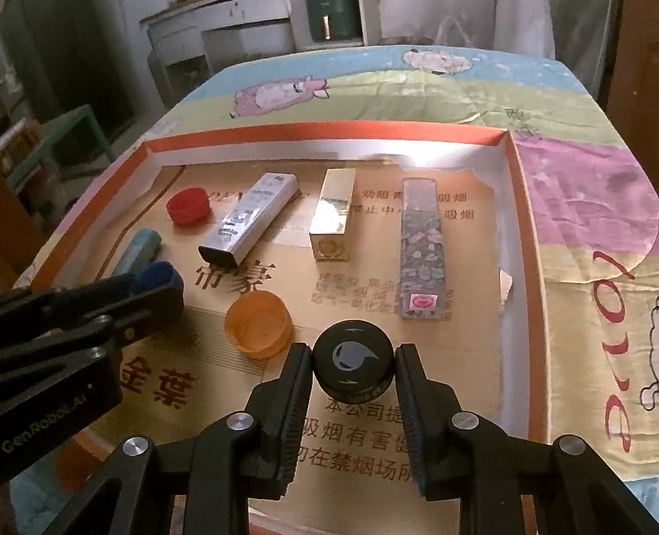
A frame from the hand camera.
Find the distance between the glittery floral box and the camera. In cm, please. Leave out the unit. 15.4
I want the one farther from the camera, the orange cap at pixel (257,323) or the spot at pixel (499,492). orange cap at pixel (257,323)
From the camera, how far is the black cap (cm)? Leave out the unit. 11.7
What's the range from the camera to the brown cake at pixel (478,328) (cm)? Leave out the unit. Not found
